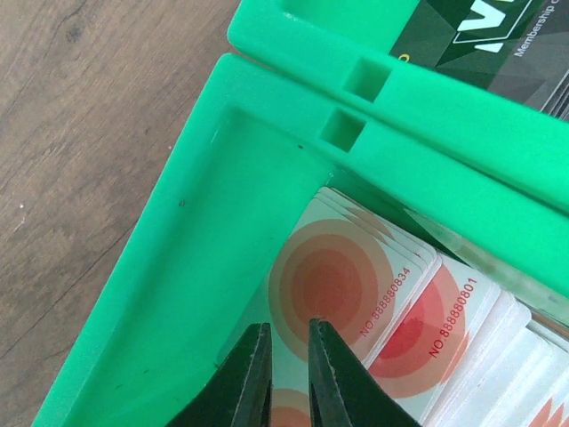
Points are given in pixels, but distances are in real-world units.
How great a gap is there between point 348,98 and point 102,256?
0.611ft

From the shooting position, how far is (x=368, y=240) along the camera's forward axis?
0.387 ft

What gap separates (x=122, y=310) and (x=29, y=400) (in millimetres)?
209

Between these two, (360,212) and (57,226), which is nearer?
(360,212)

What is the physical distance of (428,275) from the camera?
0.107 metres

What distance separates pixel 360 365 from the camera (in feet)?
0.224

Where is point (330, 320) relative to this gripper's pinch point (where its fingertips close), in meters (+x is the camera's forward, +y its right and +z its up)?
(0.025, 0.014, -0.001)

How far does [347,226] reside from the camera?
0.403ft

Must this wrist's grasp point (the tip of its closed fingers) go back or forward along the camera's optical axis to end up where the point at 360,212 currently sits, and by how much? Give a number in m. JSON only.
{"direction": "forward", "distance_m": 0.027}

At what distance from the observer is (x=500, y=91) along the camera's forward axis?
0.106 m

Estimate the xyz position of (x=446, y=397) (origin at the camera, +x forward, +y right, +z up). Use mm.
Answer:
(103, 47, -54)

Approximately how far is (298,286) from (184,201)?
0.065 metres

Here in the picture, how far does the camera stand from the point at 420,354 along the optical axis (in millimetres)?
106

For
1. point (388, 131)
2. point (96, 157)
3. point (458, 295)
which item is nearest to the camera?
point (388, 131)

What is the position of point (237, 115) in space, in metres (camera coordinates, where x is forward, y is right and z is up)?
(0.076, -0.011, 0.022)

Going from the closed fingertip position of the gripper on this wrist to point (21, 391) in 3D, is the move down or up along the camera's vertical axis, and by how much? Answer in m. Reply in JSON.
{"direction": "down", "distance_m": 0.078}

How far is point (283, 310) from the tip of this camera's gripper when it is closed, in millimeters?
34

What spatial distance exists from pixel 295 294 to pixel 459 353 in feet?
0.184

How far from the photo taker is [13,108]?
245 millimetres

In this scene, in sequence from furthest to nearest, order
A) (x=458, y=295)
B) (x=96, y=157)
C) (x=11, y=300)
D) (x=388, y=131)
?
1. (x=11, y=300)
2. (x=96, y=157)
3. (x=458, y=295)
4. (x=388, y=131)

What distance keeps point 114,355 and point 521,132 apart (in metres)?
0.096

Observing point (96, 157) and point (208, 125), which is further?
point (96, 157)

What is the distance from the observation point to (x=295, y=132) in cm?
6.7

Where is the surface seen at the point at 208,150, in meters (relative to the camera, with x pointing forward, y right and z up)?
(0.075, -0.017, 0.014)

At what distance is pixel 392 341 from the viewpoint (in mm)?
110

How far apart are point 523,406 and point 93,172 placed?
228 mm

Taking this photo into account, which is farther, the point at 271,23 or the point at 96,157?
the point at 96,157
